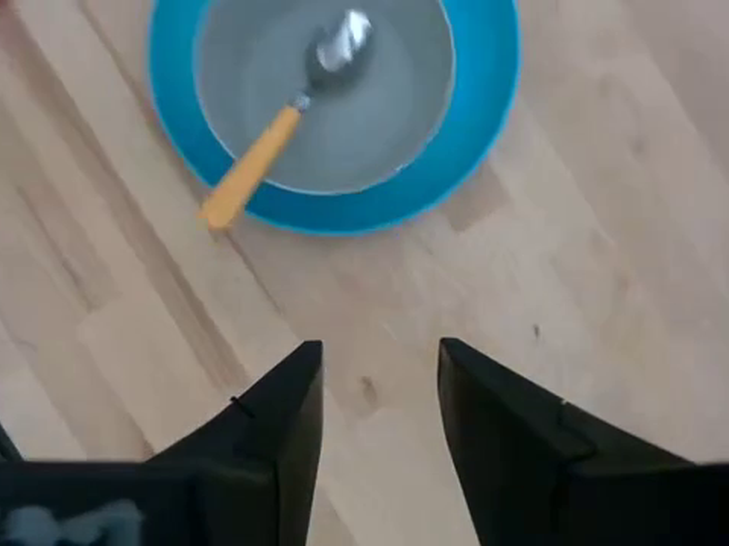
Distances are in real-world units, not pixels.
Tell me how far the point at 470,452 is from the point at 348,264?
0.919ft

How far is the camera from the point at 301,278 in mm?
361

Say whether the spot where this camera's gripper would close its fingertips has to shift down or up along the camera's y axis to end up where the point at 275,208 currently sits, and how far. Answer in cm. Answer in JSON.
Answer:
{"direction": "up", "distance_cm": 6.3}

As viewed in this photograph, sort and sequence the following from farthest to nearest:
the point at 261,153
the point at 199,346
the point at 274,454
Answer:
1. the point at 199,346
2. the point at 261,153
3. the point at 274,454

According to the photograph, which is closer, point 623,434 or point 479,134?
point 623,434

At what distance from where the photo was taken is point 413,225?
1.195 feet

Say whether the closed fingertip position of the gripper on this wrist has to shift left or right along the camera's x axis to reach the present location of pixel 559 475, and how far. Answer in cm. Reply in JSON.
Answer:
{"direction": "right", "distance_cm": 2.0}

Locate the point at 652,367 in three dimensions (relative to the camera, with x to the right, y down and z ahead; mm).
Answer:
(213, 70, 376)

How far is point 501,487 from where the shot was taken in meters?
0.075

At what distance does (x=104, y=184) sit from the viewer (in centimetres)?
35.3

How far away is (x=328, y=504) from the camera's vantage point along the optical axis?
36.9 centimetres

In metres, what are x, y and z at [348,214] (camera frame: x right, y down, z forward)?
(-0.012, -0.040, 0.339)

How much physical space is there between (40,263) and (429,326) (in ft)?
0.970

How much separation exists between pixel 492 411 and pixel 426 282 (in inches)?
11.50

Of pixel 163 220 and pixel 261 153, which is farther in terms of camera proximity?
pixel 163 220

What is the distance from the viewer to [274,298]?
1.180 feet

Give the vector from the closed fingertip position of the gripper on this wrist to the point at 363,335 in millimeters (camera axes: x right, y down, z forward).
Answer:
(-4, 28, 256)

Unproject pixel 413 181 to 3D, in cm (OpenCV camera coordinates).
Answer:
(3.4, -6.4, 34.8)

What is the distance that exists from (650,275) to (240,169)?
30.4 cm

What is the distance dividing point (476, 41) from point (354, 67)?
0.086 meters

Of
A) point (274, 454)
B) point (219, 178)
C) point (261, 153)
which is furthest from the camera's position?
point (219, 178)

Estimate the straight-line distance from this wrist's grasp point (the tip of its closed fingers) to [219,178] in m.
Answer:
0.258

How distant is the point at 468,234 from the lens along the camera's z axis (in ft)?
1.205

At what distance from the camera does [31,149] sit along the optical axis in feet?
1.149

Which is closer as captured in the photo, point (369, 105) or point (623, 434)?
point (623, 434)

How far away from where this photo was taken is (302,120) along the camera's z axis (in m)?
0.350

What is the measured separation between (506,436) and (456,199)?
0.306 m
